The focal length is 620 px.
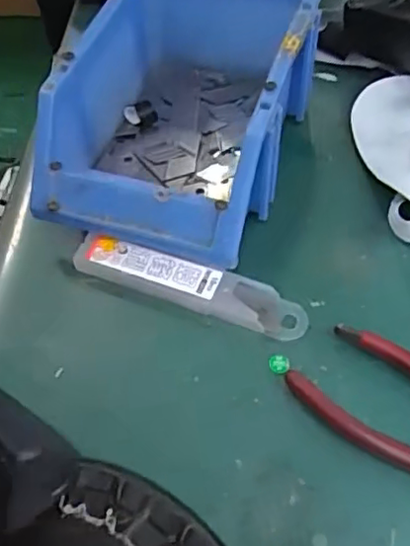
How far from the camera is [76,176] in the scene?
33.1cm

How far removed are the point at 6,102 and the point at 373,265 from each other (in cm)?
139.1

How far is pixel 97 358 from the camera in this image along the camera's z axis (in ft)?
1.032

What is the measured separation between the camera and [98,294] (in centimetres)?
34.0

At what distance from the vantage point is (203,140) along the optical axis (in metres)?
0.395

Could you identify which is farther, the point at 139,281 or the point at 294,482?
the point at 139,281

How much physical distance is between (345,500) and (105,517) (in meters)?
0.109

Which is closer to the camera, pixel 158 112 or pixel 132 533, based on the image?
pixel 132 533

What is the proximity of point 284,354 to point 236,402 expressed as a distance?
0.117 feet

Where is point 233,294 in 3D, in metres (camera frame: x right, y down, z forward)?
(0.015, 0.011, 0.324)

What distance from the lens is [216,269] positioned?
32.5 cm

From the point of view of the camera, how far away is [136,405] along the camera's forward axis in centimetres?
30.1

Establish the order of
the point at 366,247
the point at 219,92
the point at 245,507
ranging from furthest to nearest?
the point at 219,92 > the point at 366,247 > the point at 245,507

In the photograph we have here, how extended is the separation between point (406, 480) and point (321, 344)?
74 mm

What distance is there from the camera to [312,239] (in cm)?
35.0

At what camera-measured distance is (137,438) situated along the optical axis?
0.953 feet

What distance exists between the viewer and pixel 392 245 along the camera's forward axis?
350 mm

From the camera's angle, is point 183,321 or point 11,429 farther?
point 183,321

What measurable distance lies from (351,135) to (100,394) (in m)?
0.221

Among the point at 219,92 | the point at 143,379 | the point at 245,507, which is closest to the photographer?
the point at 245,507

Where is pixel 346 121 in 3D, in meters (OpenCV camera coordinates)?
(0.089, -0.096, 0.399)

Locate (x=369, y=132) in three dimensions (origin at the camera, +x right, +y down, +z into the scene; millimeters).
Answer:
(103, -88, 396)

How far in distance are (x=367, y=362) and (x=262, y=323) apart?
0.178 ft
